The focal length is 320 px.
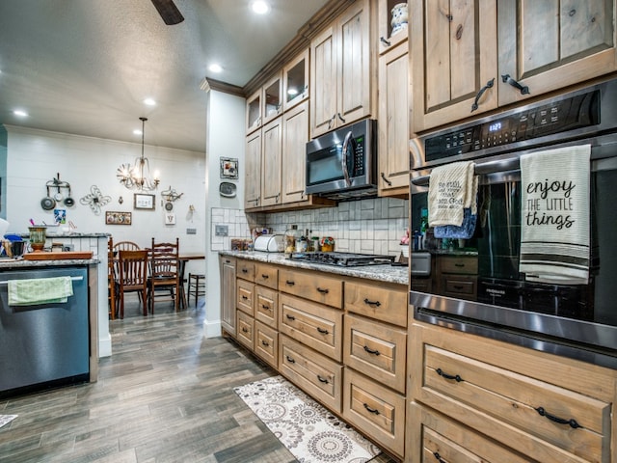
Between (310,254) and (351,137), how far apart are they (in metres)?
0.88

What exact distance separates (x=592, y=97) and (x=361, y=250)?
1777mm

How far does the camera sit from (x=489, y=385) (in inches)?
42.0

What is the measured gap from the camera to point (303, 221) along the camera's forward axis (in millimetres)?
3227

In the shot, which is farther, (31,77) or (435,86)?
(31,77)

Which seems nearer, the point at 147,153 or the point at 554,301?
the point at 554,301

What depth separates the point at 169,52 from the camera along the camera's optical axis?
2.83m

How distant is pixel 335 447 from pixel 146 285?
138 inches

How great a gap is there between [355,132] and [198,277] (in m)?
3.61

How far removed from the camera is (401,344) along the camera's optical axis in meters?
1.41

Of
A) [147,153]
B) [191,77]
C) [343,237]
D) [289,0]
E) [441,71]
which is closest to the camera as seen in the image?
[441,71]

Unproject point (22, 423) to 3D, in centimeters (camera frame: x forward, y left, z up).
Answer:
(182, 164, -110)

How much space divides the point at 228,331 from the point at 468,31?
297 cm

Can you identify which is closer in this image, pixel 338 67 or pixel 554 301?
pixel 554 301

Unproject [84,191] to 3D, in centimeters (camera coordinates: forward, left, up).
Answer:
(525, 371, 66)

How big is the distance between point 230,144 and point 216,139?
0.16m

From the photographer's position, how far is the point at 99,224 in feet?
17.6

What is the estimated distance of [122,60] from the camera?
9.69ft

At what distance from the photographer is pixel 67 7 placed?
2.26 metres

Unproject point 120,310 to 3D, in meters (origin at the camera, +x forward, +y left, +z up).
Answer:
(4.07, 2.40, -1.01)

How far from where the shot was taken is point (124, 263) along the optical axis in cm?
420

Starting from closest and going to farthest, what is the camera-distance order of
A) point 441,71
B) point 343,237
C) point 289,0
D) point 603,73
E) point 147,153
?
point 603,73, point 441,71, point 289,0, point 343,237, point 147,153

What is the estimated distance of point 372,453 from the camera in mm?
1575
